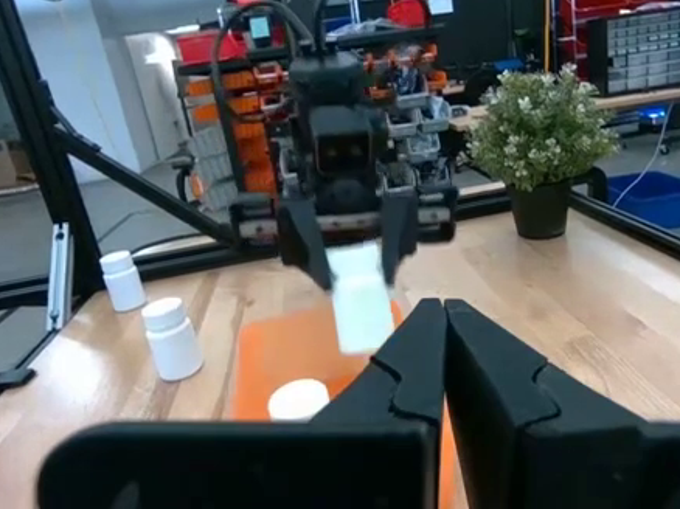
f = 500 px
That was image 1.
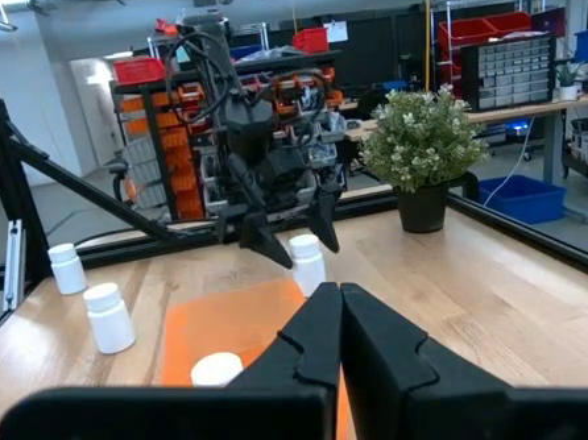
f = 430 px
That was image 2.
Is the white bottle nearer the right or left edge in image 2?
left
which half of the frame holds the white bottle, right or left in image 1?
left
